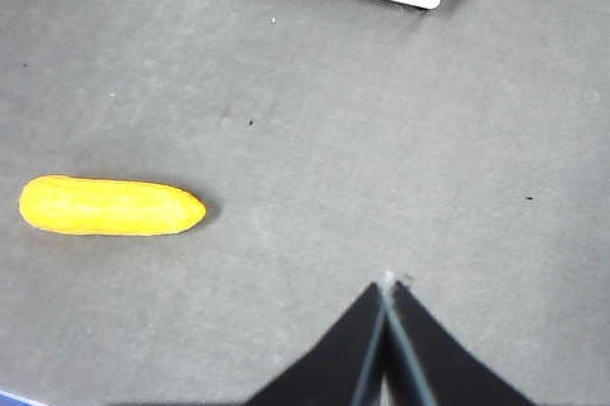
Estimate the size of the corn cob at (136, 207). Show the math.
Actual size ~ 13.5 cm
Endpoints: (18, 204), (207, 209)
Apparent size = sqrt((207 - 18)**2 + (209 - 204)**2) = 189 px
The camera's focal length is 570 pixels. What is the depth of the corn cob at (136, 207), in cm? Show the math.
Distance = focal length * actual size / apparent size = 570 * 13.5 / 189 = 40.7 cm
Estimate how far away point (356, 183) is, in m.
0.478
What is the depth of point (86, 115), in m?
0.497
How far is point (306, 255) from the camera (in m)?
0.450
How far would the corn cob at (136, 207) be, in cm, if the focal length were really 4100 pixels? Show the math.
Distance = focal length * actual size / apparent size = 4100 * 13.5 / 189 = 292.9 cm
